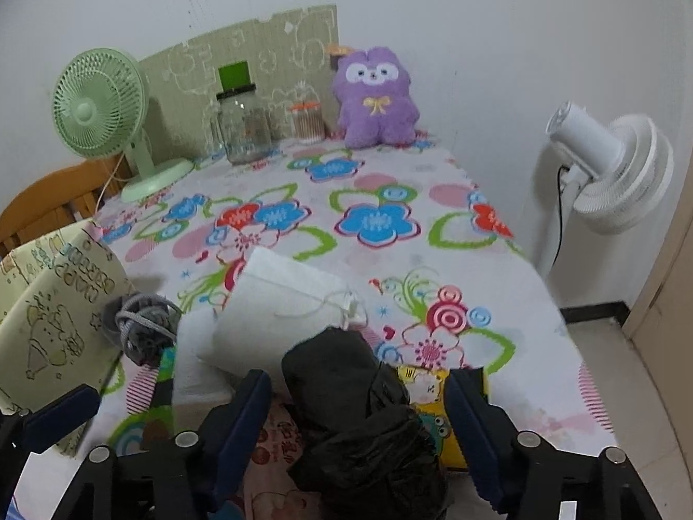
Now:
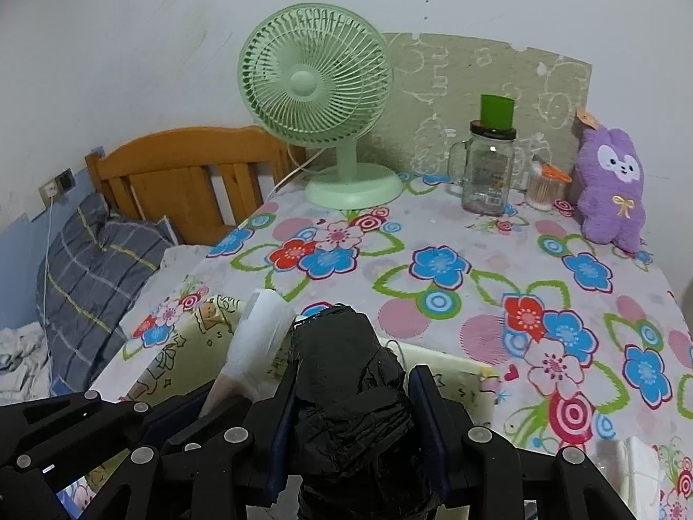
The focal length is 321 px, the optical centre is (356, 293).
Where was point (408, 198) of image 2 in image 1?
[192, 174]
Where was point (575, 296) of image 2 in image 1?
[302, 189]
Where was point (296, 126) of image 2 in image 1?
[90, 144]
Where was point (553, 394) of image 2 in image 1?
[236, 260]
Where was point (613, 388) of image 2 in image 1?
[315, 240]
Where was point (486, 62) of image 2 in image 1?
[241, 41]
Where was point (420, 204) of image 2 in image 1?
[198, 175]
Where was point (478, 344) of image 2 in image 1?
[186, 246]
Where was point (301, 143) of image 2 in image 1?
[99, 156]
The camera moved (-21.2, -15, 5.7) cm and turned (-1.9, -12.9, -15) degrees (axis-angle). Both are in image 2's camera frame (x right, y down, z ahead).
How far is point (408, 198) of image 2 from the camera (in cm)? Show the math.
Match in image 1: (192, 174)
Lens distortion: too large to triangulate
Estimated depth: about 52.0 cm
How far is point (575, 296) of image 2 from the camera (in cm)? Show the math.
Match in image 1: (302, 189)
Lens distortion: too large to triangulate
Estimated depth: about 32.5 cm
